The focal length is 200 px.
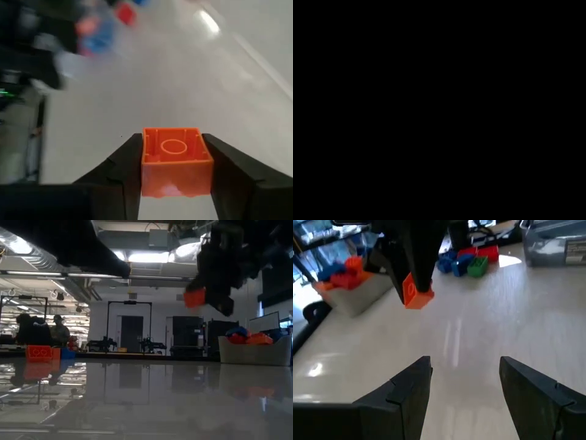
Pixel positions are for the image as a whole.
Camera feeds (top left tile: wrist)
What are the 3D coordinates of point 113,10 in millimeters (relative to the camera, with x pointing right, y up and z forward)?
(-83, 248, 496)

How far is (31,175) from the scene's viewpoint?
42.4cm

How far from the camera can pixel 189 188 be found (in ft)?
0.29

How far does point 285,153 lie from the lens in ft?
0.60

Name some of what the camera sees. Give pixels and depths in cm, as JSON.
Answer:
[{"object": "orange block", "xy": [175, 160], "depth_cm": 9.2}]

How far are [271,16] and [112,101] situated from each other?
272 mm

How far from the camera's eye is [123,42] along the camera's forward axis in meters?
0.42

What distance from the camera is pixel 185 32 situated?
0.32 m

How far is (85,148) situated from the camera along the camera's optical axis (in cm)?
35.9

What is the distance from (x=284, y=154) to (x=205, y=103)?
0.330 ft

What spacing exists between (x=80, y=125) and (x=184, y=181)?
1.122ft

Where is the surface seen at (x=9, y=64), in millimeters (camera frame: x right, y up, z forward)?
(-141, 47, 206)

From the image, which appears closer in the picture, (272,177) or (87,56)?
(272,177)

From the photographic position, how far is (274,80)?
0.698 feet

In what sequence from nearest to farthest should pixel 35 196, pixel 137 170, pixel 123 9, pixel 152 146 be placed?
pixel 35 196, pixel 137 170, pixel 152 146, pixel 123 9

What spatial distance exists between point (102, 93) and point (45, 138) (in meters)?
0.19

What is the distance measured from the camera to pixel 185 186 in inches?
3.42

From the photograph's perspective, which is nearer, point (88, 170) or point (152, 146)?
point (152, 146)
